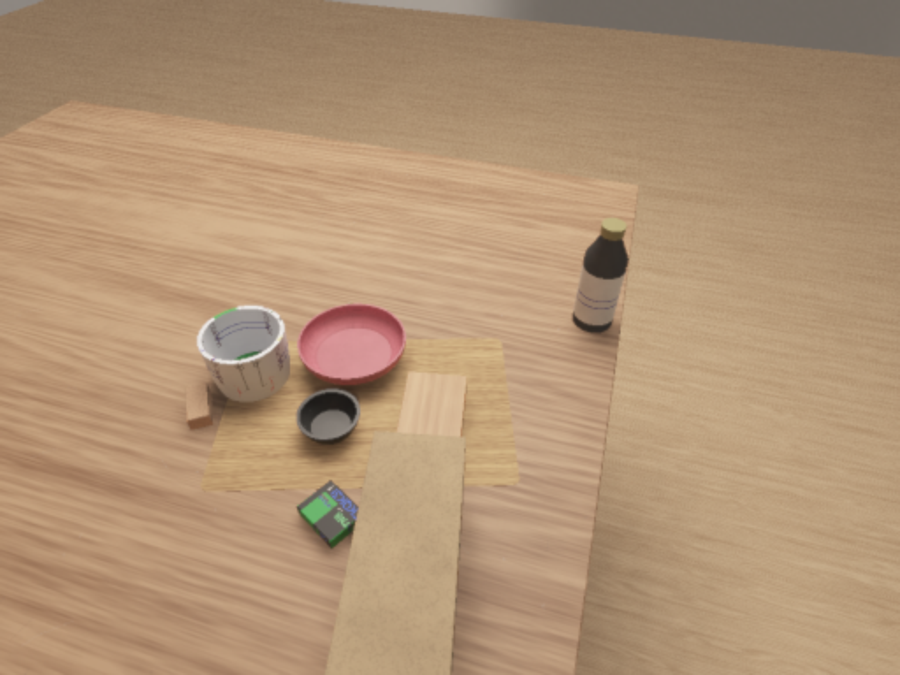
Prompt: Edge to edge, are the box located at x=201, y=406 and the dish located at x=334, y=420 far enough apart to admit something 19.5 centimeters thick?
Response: No.

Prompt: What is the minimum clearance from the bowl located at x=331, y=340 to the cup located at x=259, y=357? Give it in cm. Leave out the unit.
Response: 1.0

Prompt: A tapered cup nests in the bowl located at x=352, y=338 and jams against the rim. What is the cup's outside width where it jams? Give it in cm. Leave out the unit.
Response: 13.1

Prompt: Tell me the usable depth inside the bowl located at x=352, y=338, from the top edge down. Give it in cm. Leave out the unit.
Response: 2.7

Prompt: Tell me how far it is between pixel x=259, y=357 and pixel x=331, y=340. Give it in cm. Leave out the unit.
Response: 12.8

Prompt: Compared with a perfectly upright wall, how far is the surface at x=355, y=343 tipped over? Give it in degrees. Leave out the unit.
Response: 90

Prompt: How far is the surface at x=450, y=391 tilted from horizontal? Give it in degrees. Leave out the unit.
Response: 0

